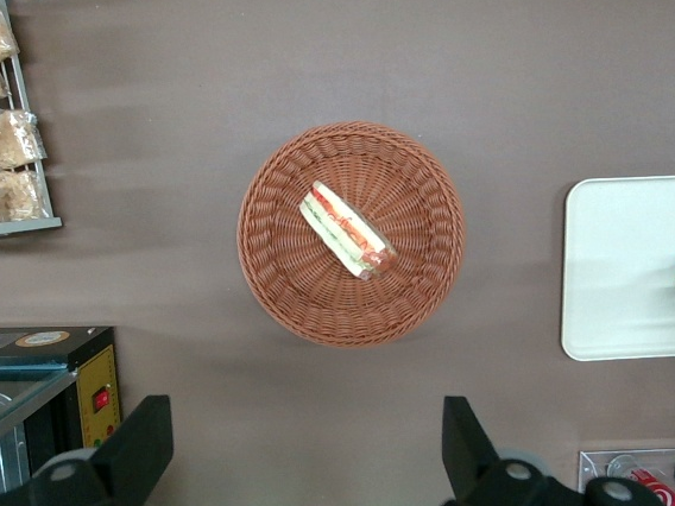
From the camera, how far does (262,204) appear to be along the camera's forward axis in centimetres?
57.1

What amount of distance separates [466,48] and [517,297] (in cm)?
33.9

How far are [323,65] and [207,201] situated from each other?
0.763 ft

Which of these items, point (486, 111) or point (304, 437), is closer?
point (486, 111)

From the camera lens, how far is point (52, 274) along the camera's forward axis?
0.630m

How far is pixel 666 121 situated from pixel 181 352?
0.725m

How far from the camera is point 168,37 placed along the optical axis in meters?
0.583

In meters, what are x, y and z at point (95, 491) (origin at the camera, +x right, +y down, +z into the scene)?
(-0.049, 0.048, 0.093)

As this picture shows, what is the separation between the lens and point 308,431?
26.12 inches

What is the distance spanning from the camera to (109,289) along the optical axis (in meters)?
0.634

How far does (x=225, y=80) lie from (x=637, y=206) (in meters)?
0.570

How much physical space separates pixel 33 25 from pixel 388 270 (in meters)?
0.539

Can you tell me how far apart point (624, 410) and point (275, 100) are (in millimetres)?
661

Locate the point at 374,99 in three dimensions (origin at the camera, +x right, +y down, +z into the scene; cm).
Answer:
(4.9, -19.9, 59.6)

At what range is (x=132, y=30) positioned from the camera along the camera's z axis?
0.581 meters

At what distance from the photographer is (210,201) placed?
0.617 m

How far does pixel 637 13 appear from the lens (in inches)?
22.75

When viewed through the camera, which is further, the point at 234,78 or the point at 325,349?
the point at 325,349

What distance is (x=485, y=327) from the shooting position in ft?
2.111

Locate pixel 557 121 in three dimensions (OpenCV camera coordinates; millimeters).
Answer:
(289, -172, 598)
